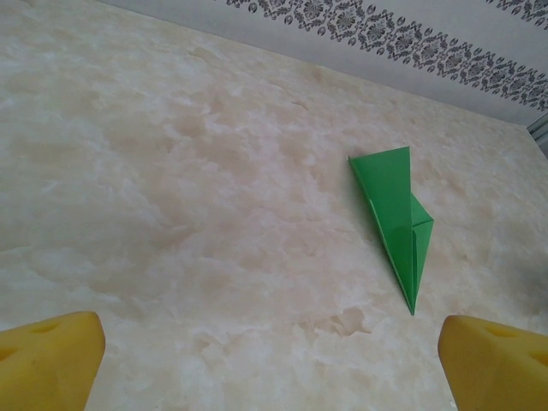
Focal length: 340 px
Input: What's the depth of the surface at (73, 205) in this frame (meters)? Roughly is fine. Format: JSON
Output: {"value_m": 0.30}
Input: Quick one: depth of the paper plane at pixel (396, 215) (meters)? Roughly is fine. Format: JSON
Output: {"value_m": 0.39}
Input: Verify: the surface at (146, 361) has smaller depth from the camera than the surface at (449, 335). Format: JSON
Output: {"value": false}
Input: How far from the camera would you say the surface at (390, 372) is (meters)? Roughly is fine. Format: JSON
Output: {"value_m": 0.32}
Input: What's the spatial distance between the paper plane at pixel (396, 215) and the surface at (224, 16) (meters)? Roughly is fine. Format: JSON
Output: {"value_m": 0.39}
Input: Depth to the surface at (80, 128), please. (Unit: meters) Roughly is fine. Format: JSON
Output: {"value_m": 0.34}
Input: Checking: how far is the surface at (42, 128) from my camera right now (meters)? Roughly is fine. Format: JSON
Output: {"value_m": 0.32}
